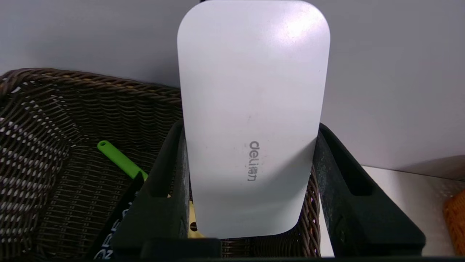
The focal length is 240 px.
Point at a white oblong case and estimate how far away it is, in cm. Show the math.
Position in the image: (251, 109)
Opposite edges: (183, 119), (320, 119)
Span in pixels = 320 - 183 = 137 px
True span ~ 7.0 cm
Distance = focal length * true span / span in pixels = 240 * 7.0 / 137 = 12.3 cm
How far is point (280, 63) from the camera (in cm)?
10.8
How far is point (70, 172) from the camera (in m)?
0.270
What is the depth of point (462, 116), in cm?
23.4
